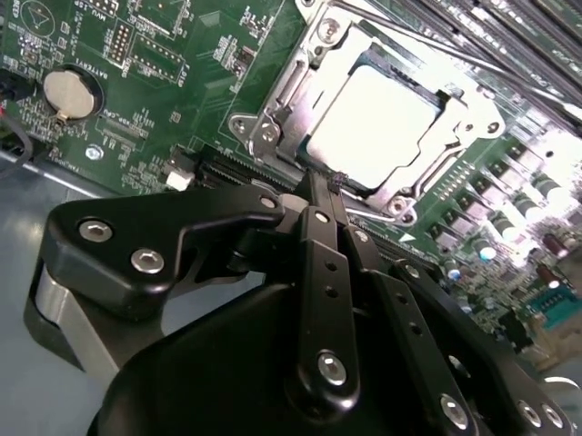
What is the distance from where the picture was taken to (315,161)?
0.524ft

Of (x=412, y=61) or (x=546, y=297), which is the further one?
(x=546, y=297)

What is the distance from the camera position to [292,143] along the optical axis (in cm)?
15.3

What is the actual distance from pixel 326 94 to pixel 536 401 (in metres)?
0.116

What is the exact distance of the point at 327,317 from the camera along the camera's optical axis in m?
0.074

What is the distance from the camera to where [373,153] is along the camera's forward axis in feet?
0.506

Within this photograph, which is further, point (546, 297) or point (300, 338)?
point (546, 297)

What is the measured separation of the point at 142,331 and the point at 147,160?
0.380 ft

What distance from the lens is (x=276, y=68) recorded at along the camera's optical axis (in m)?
0.143

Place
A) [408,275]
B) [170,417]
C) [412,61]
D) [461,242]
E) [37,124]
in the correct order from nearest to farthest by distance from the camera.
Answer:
[170,417] < [408,275] < [412,61] < [37,124] < [461,242]

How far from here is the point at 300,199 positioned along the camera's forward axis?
133 mm

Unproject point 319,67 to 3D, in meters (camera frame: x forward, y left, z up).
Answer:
(0.136, -0.011, 0.056)

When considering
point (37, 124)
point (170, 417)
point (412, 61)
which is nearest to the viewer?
point (170, 417)

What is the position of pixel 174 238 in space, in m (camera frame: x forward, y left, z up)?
(0.080, 0.026, -0.005)

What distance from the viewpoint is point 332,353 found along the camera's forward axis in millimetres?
66

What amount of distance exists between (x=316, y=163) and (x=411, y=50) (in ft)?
0.190

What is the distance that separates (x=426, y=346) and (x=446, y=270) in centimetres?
12.7

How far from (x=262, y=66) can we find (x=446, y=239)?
0.120 m

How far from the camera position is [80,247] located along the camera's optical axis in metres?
0.067

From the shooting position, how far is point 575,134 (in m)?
0.152

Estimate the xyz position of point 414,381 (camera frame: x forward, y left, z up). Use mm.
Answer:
(69, -24, -32)

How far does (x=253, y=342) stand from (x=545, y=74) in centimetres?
15.2

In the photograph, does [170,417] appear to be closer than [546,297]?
Yes
